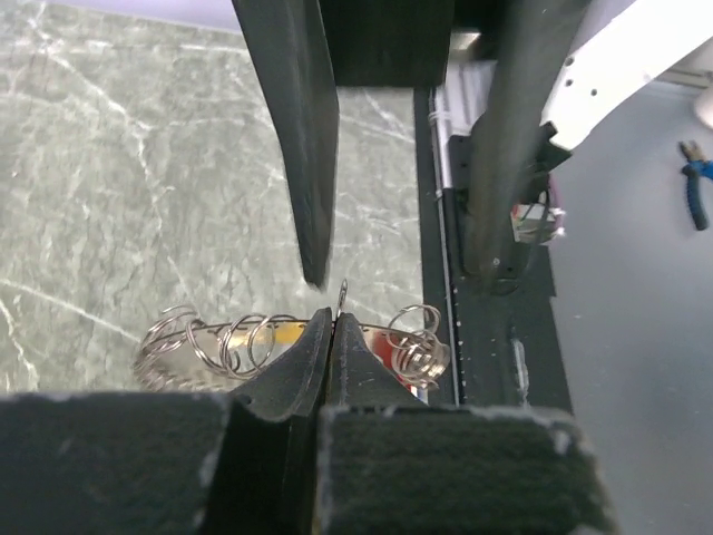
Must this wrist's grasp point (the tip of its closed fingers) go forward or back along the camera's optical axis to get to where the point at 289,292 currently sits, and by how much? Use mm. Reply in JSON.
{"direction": "forward", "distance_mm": 294}

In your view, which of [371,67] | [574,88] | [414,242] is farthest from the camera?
[414,242]

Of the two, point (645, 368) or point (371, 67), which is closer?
point (371, 67)

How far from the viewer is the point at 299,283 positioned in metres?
0.45

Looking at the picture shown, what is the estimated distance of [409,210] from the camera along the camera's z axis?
514mm

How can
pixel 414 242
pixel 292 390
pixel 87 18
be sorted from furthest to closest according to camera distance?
pixel 87 18 > pixel 414 242 > pixel 292 390

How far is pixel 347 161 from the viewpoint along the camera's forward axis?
1.733 ft

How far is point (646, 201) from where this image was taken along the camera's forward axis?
58.9 centimetres

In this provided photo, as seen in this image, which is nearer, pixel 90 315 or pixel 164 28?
pixel 90 315

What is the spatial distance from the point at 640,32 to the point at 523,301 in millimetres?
267

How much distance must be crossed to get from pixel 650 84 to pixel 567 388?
56.1 centimetres

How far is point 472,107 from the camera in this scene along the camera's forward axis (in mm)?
608

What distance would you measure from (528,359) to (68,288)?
1.511 feet

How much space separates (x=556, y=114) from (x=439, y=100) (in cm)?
24.5

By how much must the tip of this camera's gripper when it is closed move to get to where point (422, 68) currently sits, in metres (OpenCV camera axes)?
(0.029, -0.087, 0.000)

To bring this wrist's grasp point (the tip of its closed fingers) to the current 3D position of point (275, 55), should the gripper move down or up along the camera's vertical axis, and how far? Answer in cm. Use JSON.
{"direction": "up", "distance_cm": 7.0}

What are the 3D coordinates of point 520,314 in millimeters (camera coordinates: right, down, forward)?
(181, 49, 476)

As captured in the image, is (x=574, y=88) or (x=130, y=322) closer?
(x=574, y=88)

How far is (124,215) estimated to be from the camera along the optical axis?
447 millimetres

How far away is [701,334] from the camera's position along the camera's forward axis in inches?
20.13

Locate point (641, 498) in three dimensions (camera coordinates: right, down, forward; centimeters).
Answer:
(27.6, 22.0, 41.6)

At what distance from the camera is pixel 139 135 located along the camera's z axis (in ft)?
1.61

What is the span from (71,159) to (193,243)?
0.17 metres

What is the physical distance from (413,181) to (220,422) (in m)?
0.52

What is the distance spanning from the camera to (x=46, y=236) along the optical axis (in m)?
0.42

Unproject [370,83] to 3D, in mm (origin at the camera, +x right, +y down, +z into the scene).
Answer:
(6, -67, 156)

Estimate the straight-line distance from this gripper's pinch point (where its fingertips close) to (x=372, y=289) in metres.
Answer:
0.31
